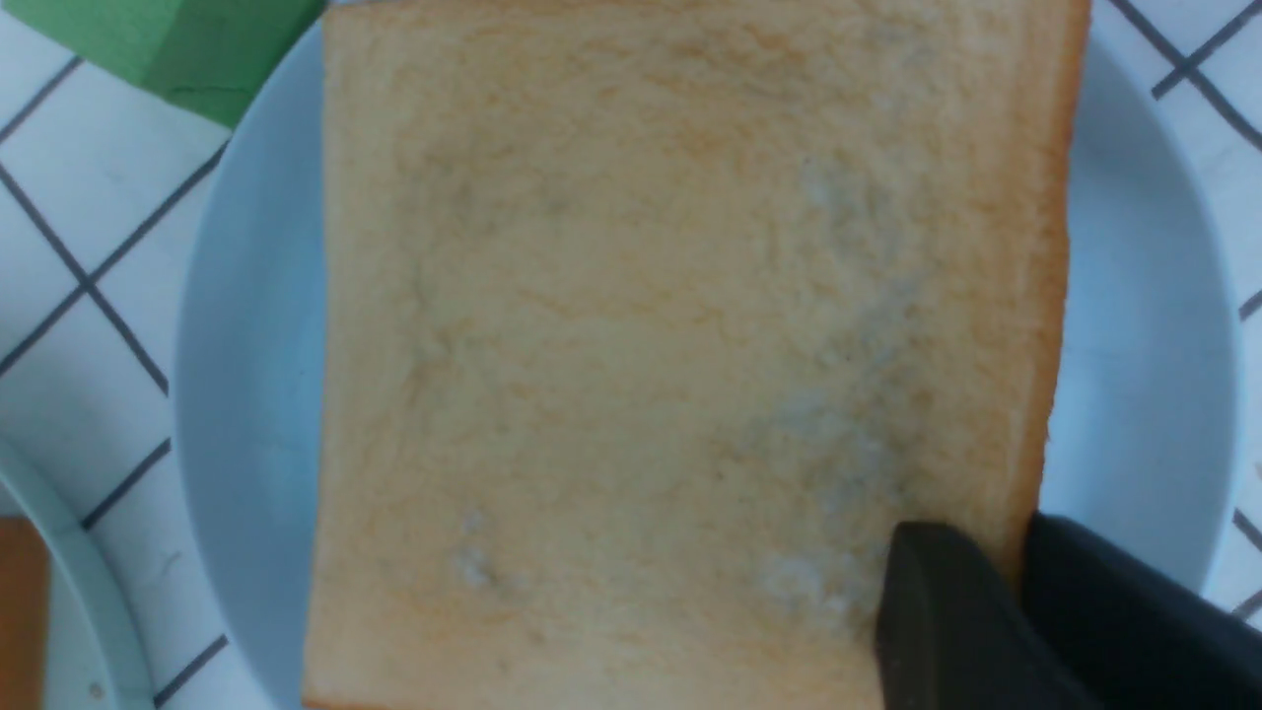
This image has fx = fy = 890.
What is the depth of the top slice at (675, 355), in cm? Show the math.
Real span ~ 9.5 cm
Opposite edges: (326, 355), (1058, 355)
Span in pixels = 1058 - 326 = 732 px
Distance = focal length * real span / span in pixels = 890 * 9.5 / 732 = 11.6 cm
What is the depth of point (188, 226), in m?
0.194
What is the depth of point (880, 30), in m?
0.107
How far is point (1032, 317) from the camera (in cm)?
11.0
